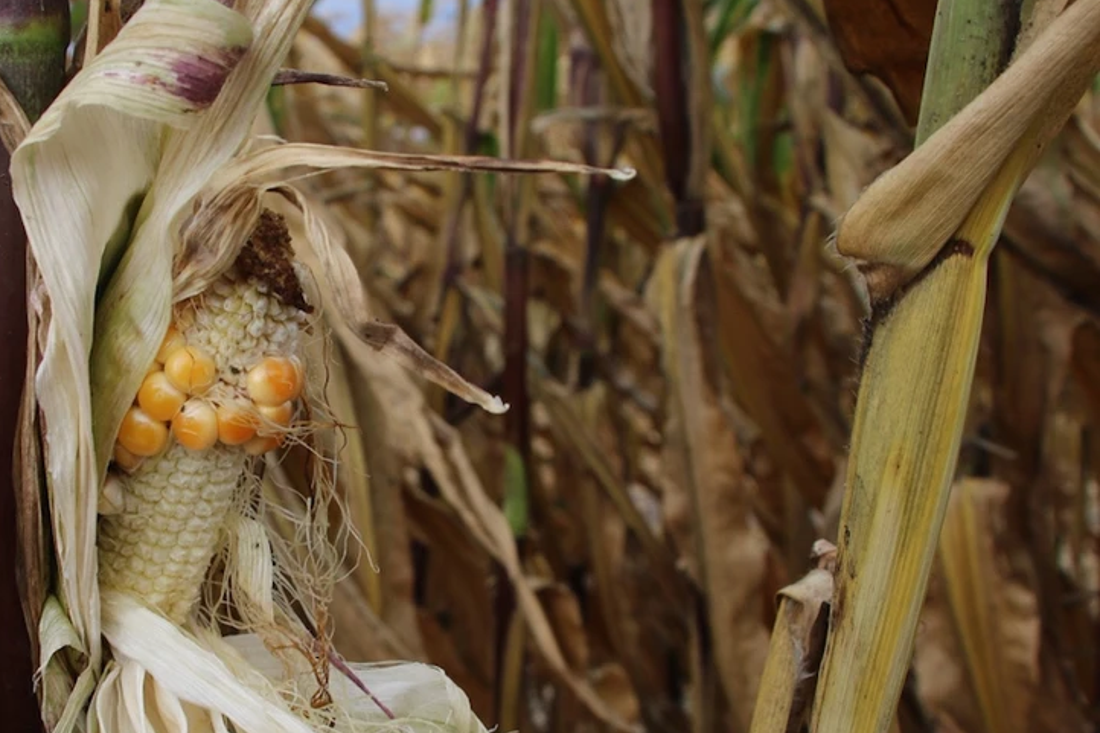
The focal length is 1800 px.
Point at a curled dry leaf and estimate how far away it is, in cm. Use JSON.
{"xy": [712, 479], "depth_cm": 92.0}
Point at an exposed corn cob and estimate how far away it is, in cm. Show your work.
Position in the image: (203, 445)
Edges: (136, 595), (282, 229)
Size in pixels = sqrt((282 - 136)^2 + (595 - 229)^2) = 394 px
Real size ≈ 11.9 cm
Depth = focal length * real size / size in pixels = 1800 * 11.9 / 394 = 54.4 cm
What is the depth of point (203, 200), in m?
0.532
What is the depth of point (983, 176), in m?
0.522
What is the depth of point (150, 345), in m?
0.537
